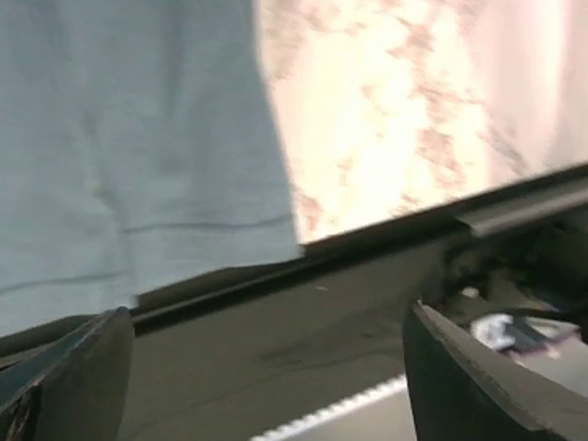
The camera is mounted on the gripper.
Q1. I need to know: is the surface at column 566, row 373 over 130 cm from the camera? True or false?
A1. False

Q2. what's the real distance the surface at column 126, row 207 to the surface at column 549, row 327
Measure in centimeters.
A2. 40.1 cm

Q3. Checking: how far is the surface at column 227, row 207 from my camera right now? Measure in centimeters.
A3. Around 36.5 cm.

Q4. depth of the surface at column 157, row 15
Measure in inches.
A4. Its depth is about 12.2 in.

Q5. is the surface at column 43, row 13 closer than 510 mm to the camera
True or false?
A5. True

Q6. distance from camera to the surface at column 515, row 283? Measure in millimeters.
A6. Approximately 496 mm.

